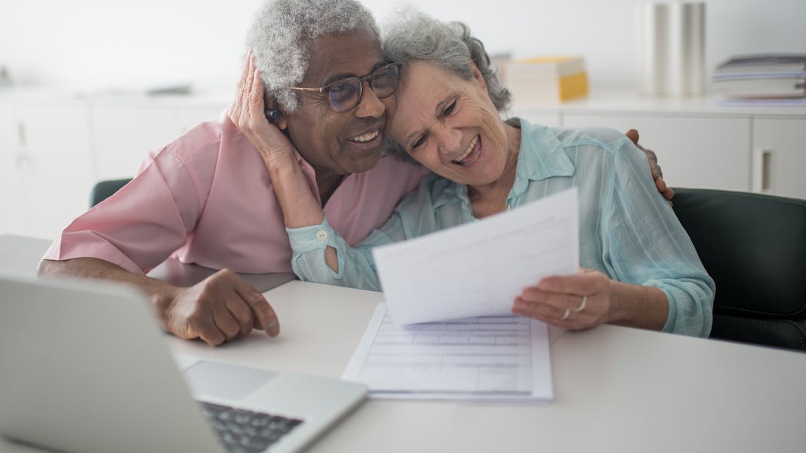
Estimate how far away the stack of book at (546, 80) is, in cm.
284.2
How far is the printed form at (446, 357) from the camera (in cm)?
112.1
